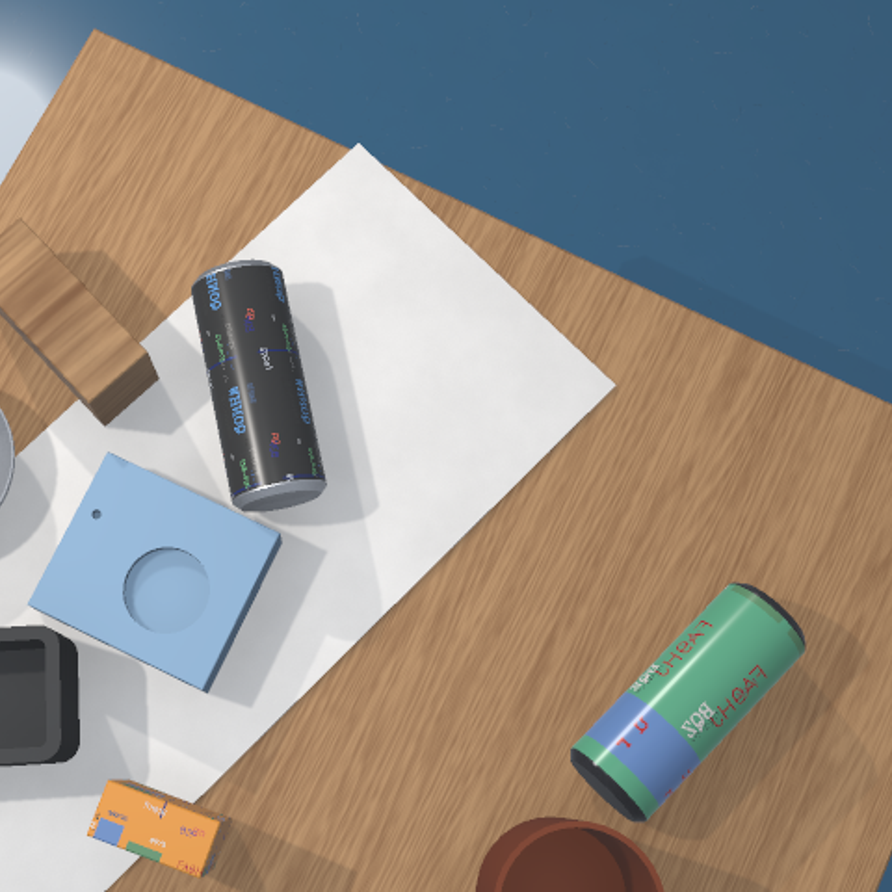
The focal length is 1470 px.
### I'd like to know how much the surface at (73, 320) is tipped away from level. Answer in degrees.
0°

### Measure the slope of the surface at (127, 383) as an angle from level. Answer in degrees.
89°

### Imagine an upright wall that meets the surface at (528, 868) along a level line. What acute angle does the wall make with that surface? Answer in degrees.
90°

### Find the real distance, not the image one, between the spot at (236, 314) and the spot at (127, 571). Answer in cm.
15.2 cm

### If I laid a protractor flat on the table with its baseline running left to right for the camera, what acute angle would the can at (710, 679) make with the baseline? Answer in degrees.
45°

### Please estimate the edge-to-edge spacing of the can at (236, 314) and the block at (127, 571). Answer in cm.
0.3 cm

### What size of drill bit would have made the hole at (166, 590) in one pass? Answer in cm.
4.7 cm

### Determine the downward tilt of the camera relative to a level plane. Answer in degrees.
76°

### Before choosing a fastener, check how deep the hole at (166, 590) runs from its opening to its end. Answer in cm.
0.7 cm

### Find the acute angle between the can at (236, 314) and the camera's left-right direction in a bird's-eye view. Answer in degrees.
77°

